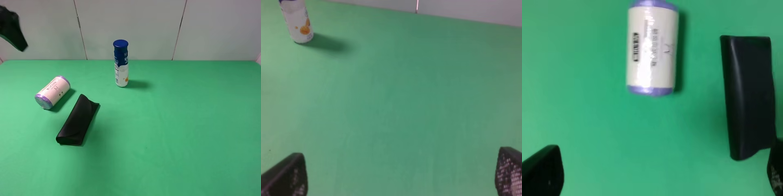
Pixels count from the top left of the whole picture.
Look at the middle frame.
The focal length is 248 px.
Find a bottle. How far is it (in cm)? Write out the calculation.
Location: (296, 20)
Opposite edges: (286, 23), (308, 17)
Apparent span = √((308 − 286)² + (23 − 17)²) = 23 px
Physical span ≈ 4.6 cm
Distance from the camera = focal length × physical span ÷ apparent span = 248 × 4.6 ÷ 23 = 49.6 cm
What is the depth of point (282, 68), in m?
0.515
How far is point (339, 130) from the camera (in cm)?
42.3
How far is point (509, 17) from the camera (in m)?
0.608
